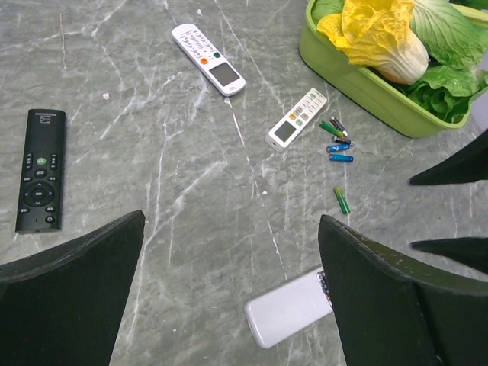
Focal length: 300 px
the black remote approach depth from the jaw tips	5 inches
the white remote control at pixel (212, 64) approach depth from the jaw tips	14 inches
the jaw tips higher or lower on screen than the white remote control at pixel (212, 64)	lower
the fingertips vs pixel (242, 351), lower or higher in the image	higher
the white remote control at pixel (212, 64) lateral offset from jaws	left by 2 inches
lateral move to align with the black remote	left by 9 inches
